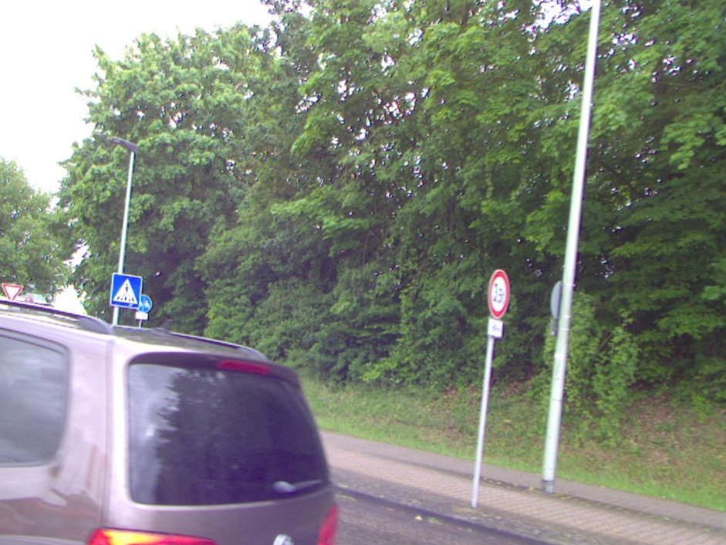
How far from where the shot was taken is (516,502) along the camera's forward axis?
10.9 metres

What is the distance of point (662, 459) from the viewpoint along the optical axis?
609 inches

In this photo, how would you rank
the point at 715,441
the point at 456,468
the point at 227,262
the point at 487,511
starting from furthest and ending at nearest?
the point at 227,262 > the point at 715,441 > the point at 456,468 > the point at 487,511

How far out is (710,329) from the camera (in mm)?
15393

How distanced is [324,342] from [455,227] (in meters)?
4.79

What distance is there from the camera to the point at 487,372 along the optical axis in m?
18.7

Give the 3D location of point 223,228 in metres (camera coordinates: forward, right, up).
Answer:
(27.10, -5.02, 1.52)

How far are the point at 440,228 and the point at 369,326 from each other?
11.9 ft

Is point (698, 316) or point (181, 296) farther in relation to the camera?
point (181, 296)

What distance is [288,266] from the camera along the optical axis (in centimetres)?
2778

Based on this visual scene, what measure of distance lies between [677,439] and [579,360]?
233 centimetres

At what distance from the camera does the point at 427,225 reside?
22837 mm

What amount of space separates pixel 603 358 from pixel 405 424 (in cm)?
481

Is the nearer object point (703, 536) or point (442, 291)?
point (703, 536)

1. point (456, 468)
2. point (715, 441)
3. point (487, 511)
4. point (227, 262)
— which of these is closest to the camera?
point (487, 511)

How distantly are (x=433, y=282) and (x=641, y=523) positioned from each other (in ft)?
33.0

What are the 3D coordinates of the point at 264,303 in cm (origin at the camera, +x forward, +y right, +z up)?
(2448, -321, -97)

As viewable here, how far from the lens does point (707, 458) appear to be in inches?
599

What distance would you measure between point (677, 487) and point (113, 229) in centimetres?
2137

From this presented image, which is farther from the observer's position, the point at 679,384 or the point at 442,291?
the point at 442,291

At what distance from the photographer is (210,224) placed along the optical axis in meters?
29.9

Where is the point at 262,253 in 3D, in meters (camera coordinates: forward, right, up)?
(27.31, -3.63, 0.66)

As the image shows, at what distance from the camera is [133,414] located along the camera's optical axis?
2226mm
